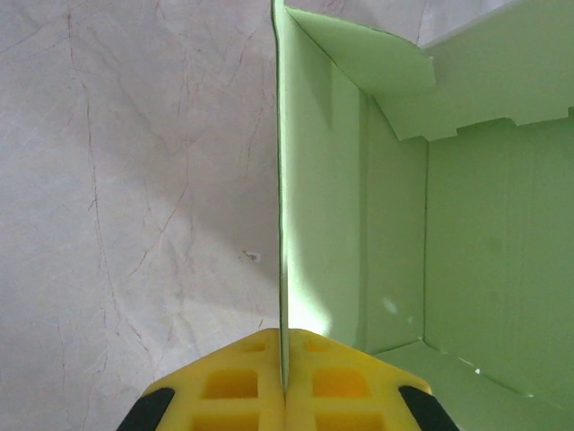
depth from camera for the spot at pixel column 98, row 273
Depth: 195 millimetres.
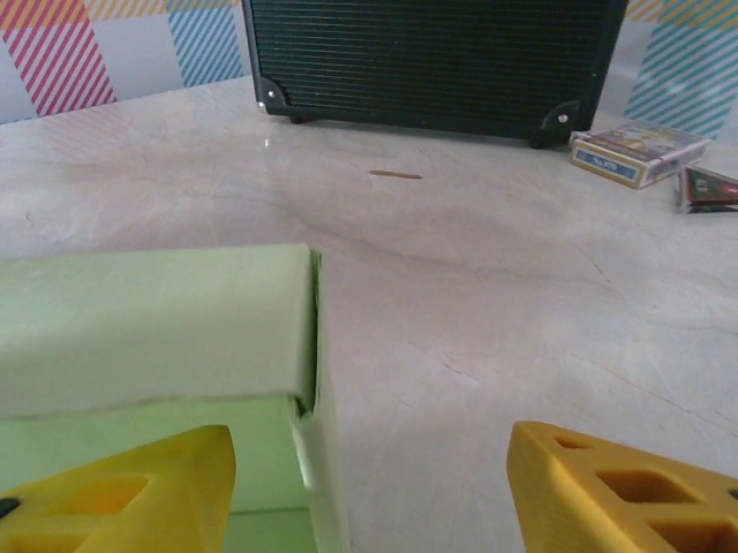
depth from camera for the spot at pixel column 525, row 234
Depth: 277 millimetres.
